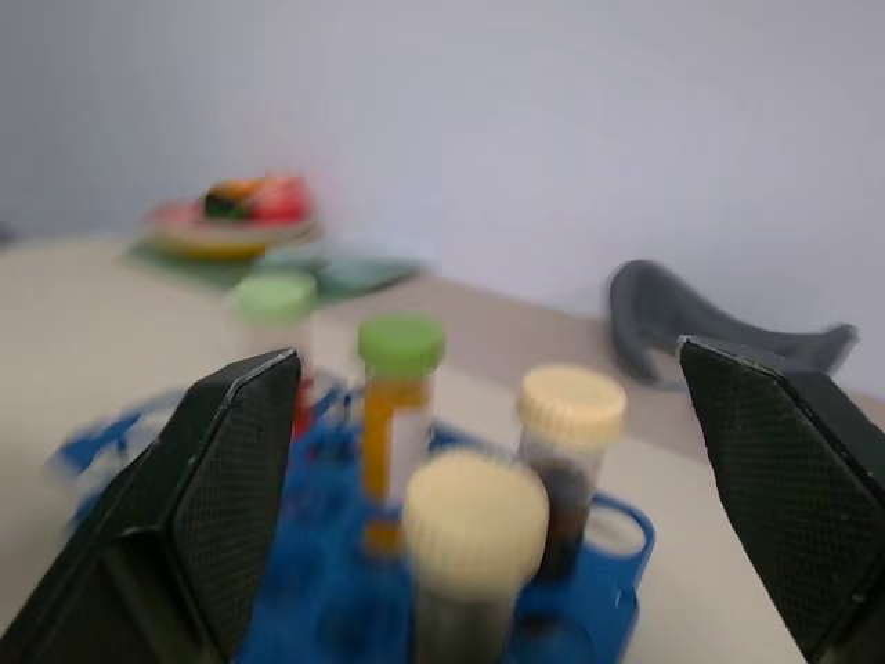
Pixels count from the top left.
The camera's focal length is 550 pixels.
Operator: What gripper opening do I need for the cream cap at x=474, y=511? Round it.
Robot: 3 cm
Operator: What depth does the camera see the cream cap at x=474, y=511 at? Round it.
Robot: 12 cm
